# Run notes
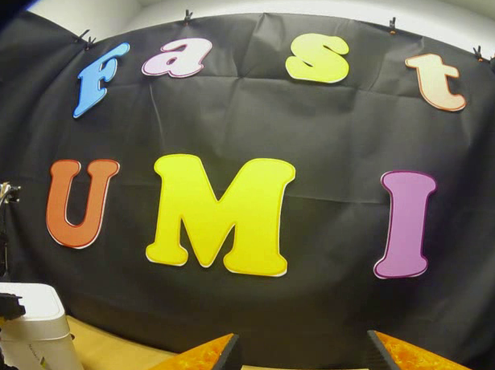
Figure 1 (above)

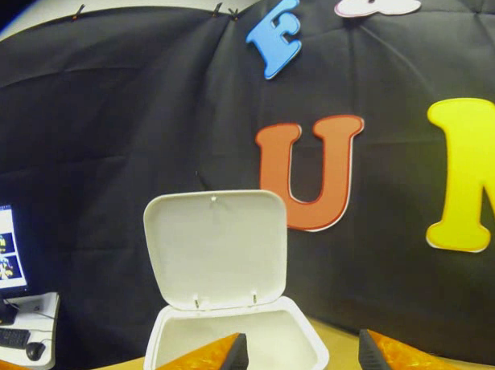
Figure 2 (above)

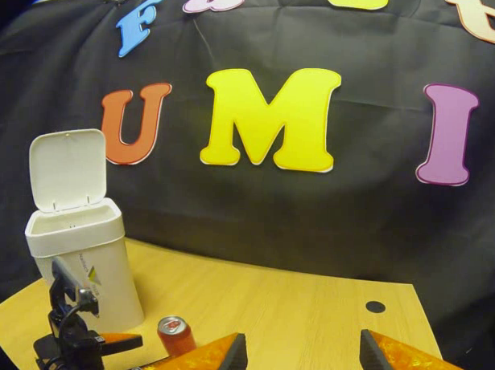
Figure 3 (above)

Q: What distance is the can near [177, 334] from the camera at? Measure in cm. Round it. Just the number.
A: 34
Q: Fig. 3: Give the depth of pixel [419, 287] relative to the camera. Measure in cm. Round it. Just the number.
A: 59
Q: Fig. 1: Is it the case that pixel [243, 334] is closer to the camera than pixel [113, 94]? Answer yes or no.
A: Yes.
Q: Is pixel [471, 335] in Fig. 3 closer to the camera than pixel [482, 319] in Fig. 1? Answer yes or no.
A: No.
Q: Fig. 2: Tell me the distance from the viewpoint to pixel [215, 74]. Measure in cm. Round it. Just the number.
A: 91
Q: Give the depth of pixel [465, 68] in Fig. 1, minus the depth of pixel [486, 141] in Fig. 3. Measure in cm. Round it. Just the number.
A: 18
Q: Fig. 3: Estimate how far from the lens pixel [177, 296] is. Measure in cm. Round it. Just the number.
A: 60
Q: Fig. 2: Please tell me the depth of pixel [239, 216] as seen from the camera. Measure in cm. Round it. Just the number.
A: 34
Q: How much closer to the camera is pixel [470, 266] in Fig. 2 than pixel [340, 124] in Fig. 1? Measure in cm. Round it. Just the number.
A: 33
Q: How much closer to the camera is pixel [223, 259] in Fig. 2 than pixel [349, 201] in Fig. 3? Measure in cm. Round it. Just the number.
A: 27
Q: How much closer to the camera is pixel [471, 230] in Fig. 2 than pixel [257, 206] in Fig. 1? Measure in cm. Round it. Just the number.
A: 29
